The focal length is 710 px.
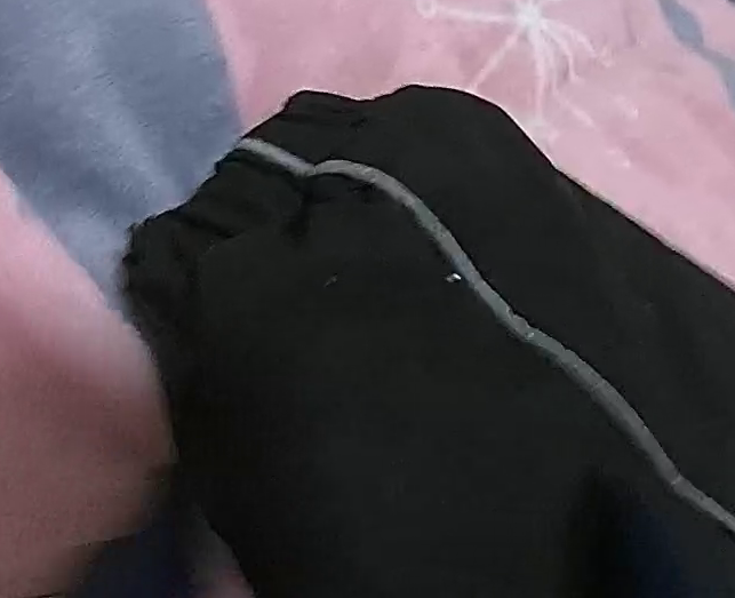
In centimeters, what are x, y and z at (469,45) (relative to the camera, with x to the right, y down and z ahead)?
(3.2, -8.3, 22.1)

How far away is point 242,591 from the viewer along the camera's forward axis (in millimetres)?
98

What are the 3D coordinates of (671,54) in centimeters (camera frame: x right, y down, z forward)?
(14.6, -11.9, 30.8)

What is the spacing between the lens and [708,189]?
0.25 metres

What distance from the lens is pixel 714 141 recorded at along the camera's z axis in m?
0.28

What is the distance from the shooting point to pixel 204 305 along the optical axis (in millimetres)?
116

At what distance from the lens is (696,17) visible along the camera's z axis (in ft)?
1.21

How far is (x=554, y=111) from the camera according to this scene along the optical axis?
0.23m

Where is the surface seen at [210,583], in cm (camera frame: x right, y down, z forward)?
(-2.4, 4.3, 9.9)

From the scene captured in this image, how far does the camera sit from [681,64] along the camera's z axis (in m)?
0.31

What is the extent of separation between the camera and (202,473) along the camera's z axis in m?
0.11

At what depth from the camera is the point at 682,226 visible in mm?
222
